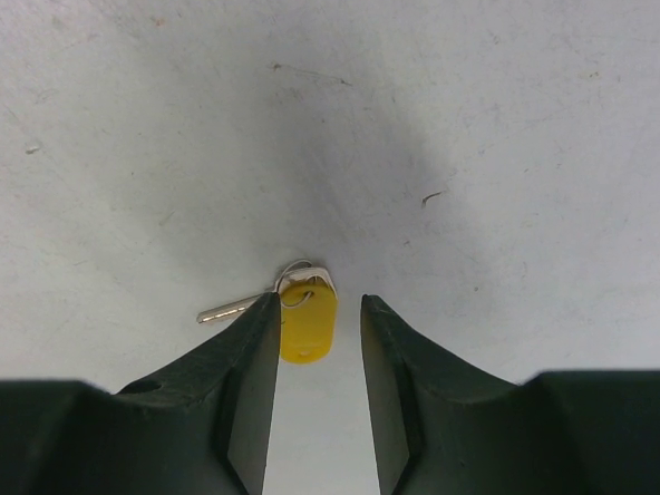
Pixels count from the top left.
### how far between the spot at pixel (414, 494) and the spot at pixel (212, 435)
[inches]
1.4

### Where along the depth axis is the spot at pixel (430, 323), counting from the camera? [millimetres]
190

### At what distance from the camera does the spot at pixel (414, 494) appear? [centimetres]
7.3

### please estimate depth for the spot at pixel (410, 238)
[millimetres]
155

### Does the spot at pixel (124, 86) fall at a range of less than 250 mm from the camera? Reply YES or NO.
YES

